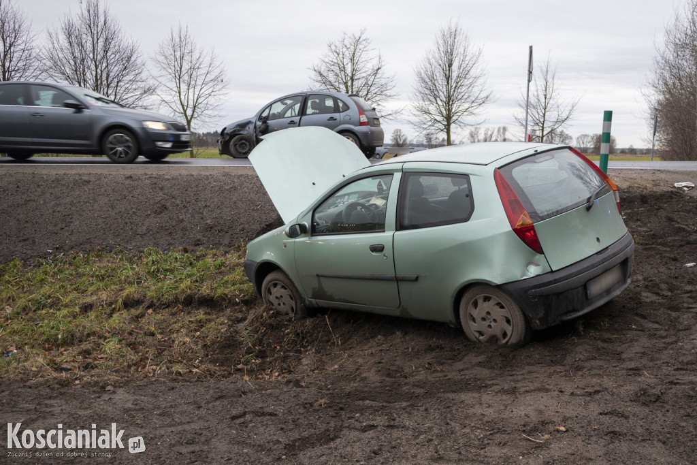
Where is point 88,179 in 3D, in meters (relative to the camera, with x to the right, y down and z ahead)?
(-4.77, -0.97, 10.55)

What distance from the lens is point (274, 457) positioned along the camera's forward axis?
316 centimetres

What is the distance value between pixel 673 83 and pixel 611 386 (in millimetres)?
38622

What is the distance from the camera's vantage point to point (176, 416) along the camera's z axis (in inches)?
148

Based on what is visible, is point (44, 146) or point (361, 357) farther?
point (44, 146)

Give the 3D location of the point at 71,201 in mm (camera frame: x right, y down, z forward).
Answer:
(-4727, -535, 9828)

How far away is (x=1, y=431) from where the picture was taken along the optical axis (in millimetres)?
3580

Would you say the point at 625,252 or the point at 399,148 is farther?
the point at 399,148

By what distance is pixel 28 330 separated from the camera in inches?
251

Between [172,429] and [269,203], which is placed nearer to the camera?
[172,429]

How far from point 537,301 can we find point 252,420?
6.78ft

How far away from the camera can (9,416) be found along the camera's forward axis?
383 cm

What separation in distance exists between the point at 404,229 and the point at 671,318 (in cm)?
227

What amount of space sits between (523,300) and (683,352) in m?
1.15

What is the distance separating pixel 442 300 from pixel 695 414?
71.0 inches

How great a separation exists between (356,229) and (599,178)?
80.9 inches

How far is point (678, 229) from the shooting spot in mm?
7148

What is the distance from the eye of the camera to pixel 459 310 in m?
4.43

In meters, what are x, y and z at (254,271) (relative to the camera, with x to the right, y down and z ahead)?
(-0.98, 0.41, 6.04)

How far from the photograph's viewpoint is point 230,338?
5.67 metres

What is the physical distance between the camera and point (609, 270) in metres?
4.36

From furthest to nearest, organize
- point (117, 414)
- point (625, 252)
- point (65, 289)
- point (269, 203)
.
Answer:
point (269, 203) > point (65, 289) > point (625, 252) > point (117, 414)

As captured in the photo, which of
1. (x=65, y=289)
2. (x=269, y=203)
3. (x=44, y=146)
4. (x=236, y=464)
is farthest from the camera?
(x=44, y=146)
